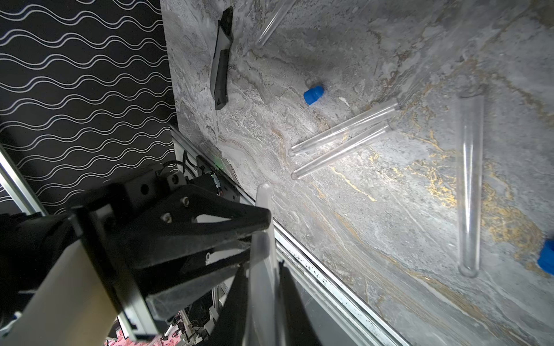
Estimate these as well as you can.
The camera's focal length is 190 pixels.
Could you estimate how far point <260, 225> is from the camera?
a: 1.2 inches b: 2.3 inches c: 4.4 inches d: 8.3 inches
c
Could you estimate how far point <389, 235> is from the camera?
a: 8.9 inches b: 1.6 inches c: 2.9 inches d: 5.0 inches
a
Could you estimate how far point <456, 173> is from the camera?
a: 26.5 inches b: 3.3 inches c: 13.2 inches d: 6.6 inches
d
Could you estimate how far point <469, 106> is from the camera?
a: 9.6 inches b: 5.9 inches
b
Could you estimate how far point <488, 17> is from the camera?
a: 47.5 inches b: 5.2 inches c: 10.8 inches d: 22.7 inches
b
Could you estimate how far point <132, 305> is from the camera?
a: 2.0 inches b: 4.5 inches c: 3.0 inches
b
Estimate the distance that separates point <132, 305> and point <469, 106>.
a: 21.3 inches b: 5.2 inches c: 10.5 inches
c
